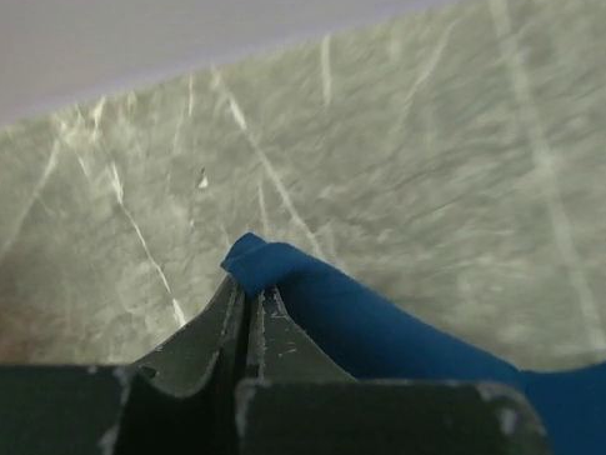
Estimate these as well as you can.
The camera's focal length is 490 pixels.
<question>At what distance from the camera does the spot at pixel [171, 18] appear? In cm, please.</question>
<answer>33.0 cm</answer>
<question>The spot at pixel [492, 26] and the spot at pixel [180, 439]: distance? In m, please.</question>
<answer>0.426 m</answer>
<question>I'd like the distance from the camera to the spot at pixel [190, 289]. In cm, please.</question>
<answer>31.1 cm</answer>
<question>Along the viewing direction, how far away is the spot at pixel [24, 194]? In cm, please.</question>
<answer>32.7 cm</answer>
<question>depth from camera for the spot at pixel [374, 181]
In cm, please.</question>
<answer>34.4 cm</answer>
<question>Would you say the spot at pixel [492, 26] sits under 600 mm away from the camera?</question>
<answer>yes</answer>
